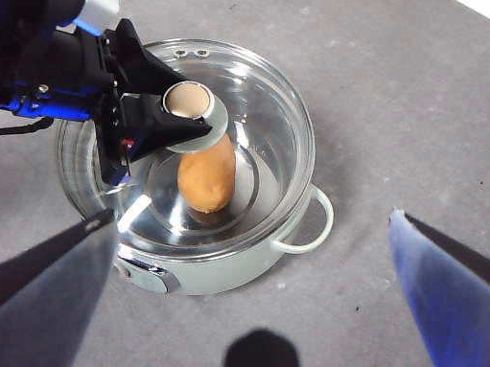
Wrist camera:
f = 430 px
**Question:** Which way must you shift to be aligned with the orange-brown potato at pixel (206,177): left or right? Tell me briefly.
**Answer:** That's left.

**Question:** How far away does the pot at pixel (219,262) sit from the point where this was shot? Answer in centimeters. Tell me briefly.
**Answer:** It's about 37.3 cm away.

**Question:** What would it take, sideways and vertically, for the arm to point at the pot at pixel (219,262)? Answer in centimeters. Tell me briefly.
**Answer:** It needs 3.0 cm left and 16.4 cm down.

**Question:** How far from the camera would you say the orange-brown potato at pixel (206,177) is? Answer in centimeters. Tell me briefly.
**Answer:** 44.1 cm or so.

